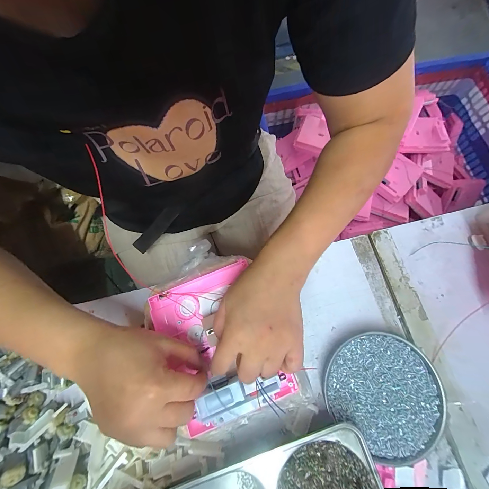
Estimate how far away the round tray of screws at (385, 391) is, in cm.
28.4
